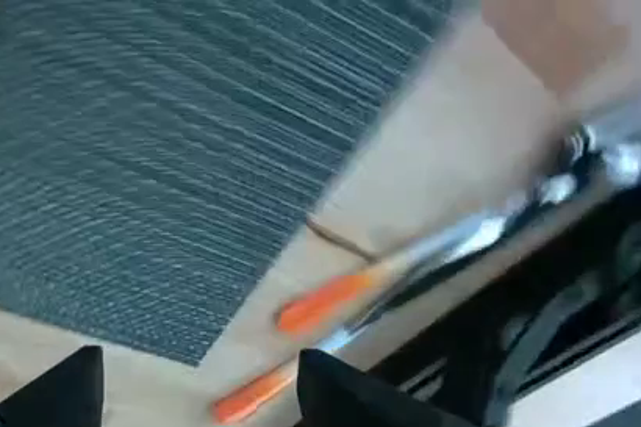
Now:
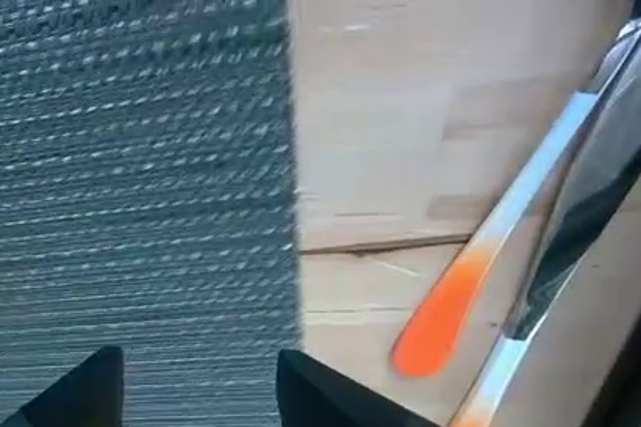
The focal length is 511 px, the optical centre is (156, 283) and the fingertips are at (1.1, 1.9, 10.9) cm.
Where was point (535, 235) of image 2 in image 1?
[399, 279]
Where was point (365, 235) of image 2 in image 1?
[336, 226]
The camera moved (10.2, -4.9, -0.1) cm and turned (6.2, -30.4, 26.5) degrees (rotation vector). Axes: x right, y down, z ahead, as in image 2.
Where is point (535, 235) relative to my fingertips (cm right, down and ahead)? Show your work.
Match in image 1: (399, 279)
Lens distortion: small
Without the rotation = (399, 279) rotated by (-6.2, 30.4, -26.5) degrees = (850, 92)
Disparity in x = 850 − 535 = 315 px
Pixels from centre = 850 − 156 = 694 px
Depth = (focal length × move right − pixels from centre × move ahead) / disparity = (511 × 10.2 − 694 × (-0.1)) / 315 = (5212.2 − (-69.4)) / 315 = 5281.6 / 315 = 16.8 cm
Right of the camera = (x − centre x) × depth / focal length = (535 − 156) × 16.8 / 511 = 12.5 cm
Down from the camera = (y − centre y) × depth / focal length = (235 − 283) × 16.8 / 511 = -1.6 cm
From the fingertips = (right, down, depth) − fingertips = (12.5, -1.6, 16.8) − (1.1, 1.9, 10.9) = (11.4, -3.5, 5.9) cm
Between the fingers? no
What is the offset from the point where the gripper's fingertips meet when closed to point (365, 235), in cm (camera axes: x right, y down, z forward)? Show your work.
Match in image 1: (336, 226)
Lens distortion: small
Without the rotation = (336, 226) rotated by (-6.2, 30.4, -26.5) degrees = (677, 87)
Disparity in x = 677 − 365 = 312 px
Pixels from centre = 677 − 156 = 521 px
Depth = (focal length × move right − pixels from centre × move ahead) / disparity = (511 × 10.2 − 521 × (-0.1)) / 312 = (5212.2 − (-52.1)) / 312 = 5264.3 / 312 = 16.9 cm
Right of the camera = (x − centre x) × depth / focal length = (365 − 156) × 16.9 / 511 = 6.9 cm
Down from the camera = (y − centre y) × depth / focal length = (235 − 283) × 16.9 / 511 = -1.6 cm
From the fingertips = (right, down, depth) − fingertips = (6.9, -1.6, 16.9) − (1.1, 1.9, 10.9) = (5.8, -3.5, 6.0) cm
Between the fingers? no
